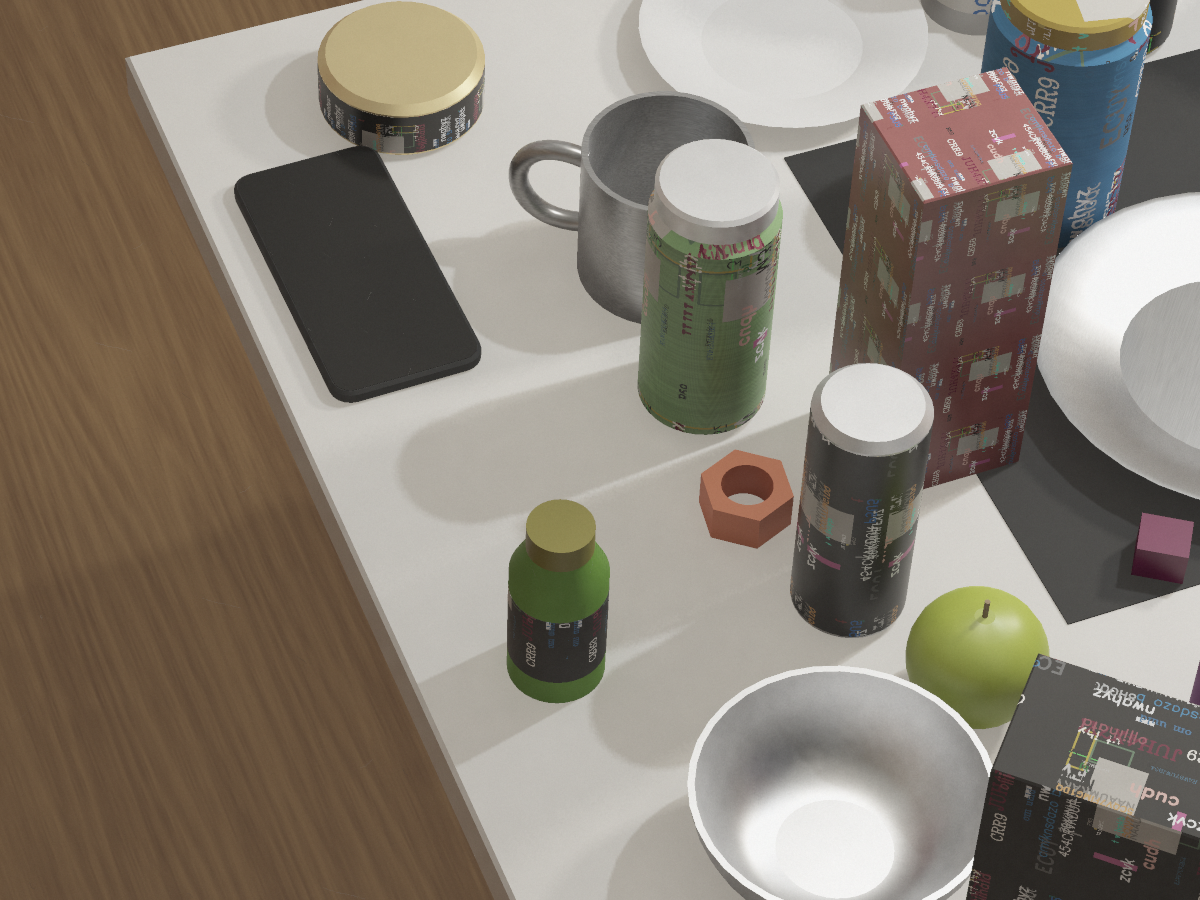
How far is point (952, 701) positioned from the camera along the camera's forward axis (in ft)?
5.143

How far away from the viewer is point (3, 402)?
265.9 centimetres

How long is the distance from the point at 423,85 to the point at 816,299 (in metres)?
0.227

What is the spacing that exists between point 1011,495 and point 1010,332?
98 millimetres

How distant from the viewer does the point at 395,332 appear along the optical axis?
5.695ft

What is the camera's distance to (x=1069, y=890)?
53.96 inches

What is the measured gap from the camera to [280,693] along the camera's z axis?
249.2cm

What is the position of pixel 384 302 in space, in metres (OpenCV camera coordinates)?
(-0.105, -0.072, 1.749)

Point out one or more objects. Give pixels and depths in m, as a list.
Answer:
- box [954,258]: 1.571 m
- bottle [558,605]: 1.552 m

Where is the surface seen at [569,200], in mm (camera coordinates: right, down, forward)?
(-15, -125, 1810)

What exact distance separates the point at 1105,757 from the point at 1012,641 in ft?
0.737

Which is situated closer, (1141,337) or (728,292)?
(728,292)

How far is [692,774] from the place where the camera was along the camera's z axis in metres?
1.521

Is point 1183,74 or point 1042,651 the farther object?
point 1183,74

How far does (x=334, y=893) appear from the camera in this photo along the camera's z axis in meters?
2.385

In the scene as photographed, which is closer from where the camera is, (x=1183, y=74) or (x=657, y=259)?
(x=657, y=259)

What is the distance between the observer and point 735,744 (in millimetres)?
1556

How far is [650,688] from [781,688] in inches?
2.98
